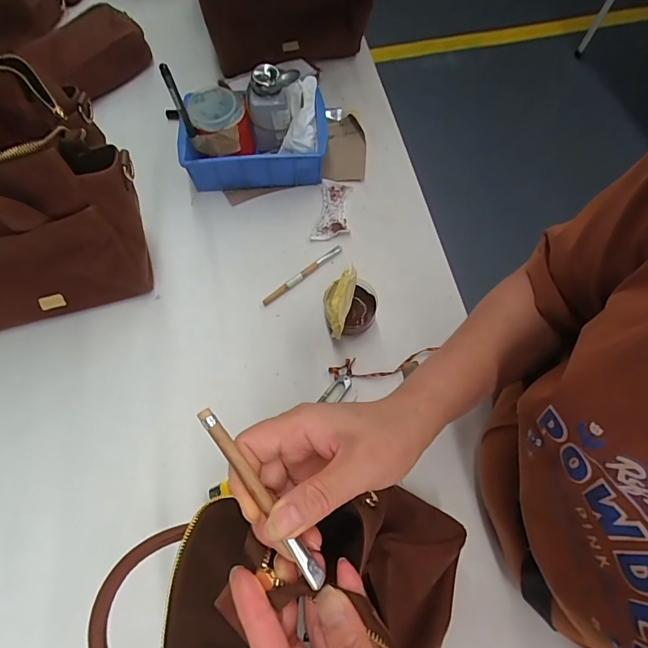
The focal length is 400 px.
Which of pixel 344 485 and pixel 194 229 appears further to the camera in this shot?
pixel 194 229

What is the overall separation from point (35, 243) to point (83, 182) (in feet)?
0.314

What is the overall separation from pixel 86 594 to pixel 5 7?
874 millimetres

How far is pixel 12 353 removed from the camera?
480mm

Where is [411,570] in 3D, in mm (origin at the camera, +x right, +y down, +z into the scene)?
(70, 199, 322)

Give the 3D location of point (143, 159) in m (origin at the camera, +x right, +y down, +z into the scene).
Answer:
(-0.315, -0.288, 0.698)

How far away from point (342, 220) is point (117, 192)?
0.927 ft

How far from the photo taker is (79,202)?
406 millimetres

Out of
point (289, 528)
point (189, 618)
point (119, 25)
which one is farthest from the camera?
point (119, 25)

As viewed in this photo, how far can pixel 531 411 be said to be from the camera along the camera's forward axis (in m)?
0.263

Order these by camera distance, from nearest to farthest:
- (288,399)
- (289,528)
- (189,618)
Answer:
1. (289,528)
2. (189,618)
3. (288,399)

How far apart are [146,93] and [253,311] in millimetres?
423

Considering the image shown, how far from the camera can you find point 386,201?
0.586 meters

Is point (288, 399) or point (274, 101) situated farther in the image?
point (274, 101)

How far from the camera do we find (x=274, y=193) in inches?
23.13

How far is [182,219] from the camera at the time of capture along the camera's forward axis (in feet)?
1.875

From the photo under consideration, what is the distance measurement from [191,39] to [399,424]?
2.283 feet

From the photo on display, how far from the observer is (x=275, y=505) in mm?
211

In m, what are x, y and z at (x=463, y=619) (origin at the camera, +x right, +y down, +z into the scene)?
(0.141, 0.299, 0.404)

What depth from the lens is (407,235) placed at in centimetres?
56.2

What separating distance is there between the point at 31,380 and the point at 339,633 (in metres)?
0.456

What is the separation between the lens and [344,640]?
0.639ft

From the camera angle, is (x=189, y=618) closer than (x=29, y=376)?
Yes
